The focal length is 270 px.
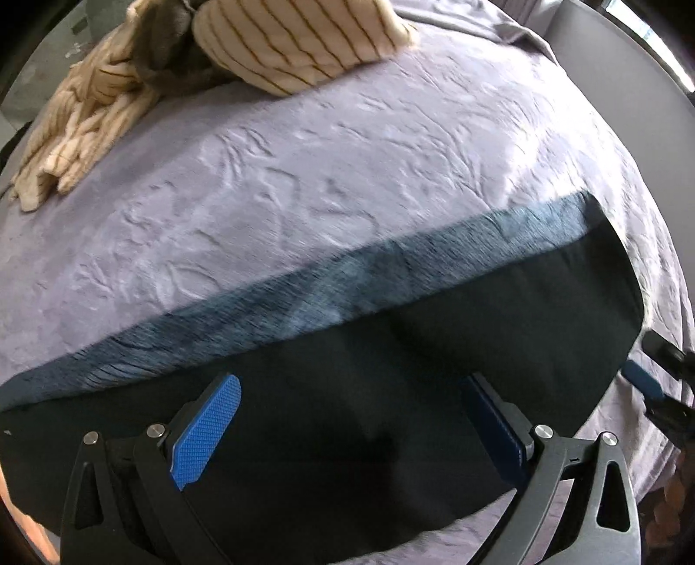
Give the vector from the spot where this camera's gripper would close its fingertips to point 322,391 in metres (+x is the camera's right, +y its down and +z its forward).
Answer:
(-0.015, 0.025, 0.028)

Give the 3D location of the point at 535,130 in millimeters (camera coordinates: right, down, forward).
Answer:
(236, -206, 226)

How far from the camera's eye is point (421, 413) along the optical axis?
15.5cm

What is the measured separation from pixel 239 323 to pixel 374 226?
0.367ft

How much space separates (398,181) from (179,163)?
0.187 metres

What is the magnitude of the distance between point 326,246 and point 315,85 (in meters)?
0.186

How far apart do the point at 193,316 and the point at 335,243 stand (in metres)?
0.111

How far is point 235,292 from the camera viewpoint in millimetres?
171

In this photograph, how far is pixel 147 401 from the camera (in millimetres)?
144

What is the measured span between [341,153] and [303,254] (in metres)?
0.085

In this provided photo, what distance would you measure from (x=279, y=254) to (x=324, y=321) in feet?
0.177

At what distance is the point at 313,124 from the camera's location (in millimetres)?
192

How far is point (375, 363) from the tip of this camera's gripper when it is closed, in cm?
4.2

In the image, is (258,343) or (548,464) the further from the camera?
(258,343)

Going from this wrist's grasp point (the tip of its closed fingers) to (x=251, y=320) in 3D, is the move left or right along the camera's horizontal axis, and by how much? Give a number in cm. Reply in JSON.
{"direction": "left", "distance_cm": 6.3}

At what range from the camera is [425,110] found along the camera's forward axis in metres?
0.200

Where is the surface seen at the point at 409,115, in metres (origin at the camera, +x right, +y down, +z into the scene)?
(0.056, -0.160, 0.196)

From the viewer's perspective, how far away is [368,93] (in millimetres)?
206

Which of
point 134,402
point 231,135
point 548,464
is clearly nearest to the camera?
point 548,464

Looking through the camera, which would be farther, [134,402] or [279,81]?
[279,81]

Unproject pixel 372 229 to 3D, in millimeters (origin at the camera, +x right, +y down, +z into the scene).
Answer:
(17, -44, 178)

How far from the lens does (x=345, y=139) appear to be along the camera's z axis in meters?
0.188

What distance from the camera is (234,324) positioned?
168 mm

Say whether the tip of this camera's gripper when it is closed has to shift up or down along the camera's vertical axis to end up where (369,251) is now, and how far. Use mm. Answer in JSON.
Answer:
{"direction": "up", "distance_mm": 65}

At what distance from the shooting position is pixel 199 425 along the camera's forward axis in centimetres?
7.2

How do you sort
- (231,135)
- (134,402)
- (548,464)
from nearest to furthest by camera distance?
1. (548,464)
2. (134,402)
3. (231,135)
